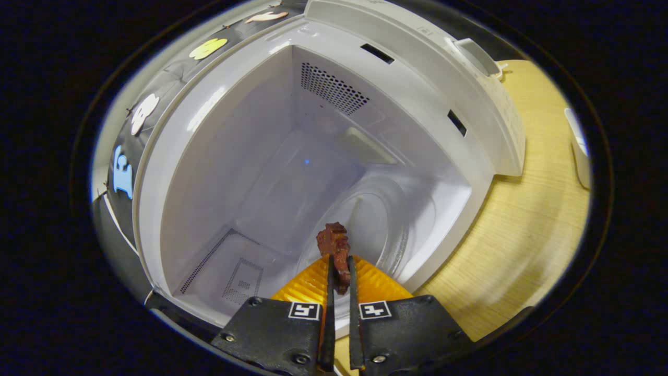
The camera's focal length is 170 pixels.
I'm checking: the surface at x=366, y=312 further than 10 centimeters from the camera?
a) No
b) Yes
a
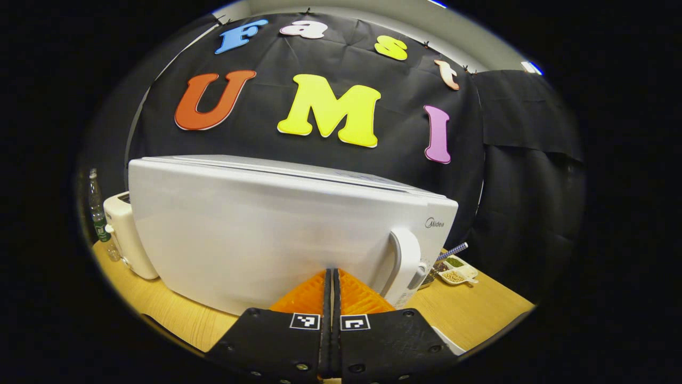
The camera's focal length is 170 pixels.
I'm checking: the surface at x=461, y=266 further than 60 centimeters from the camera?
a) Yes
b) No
b
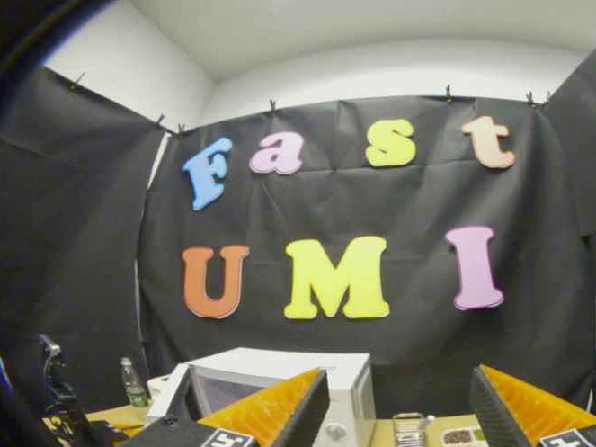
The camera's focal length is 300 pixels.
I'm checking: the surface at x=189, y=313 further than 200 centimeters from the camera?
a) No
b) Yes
a
